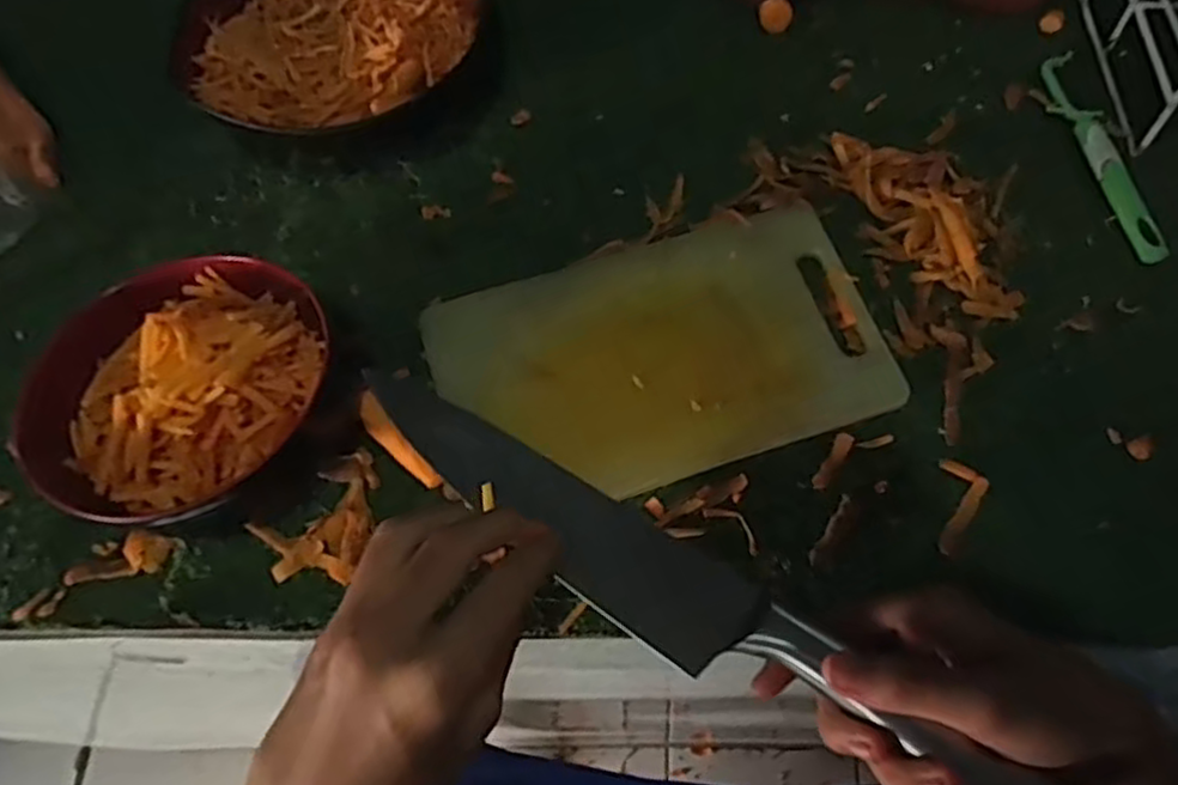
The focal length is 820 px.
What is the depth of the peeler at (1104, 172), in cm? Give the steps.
Edges: (1047, 61), (1157, 264)
Real span ≈ 15.4 cm
Apparent span = sqrt((1157 - 1047)^2 + (264 - 61)^2) = 231 px
Depth = focal length * real span / apparent span = 820 * 15.4 / 231 = 54.7 cm
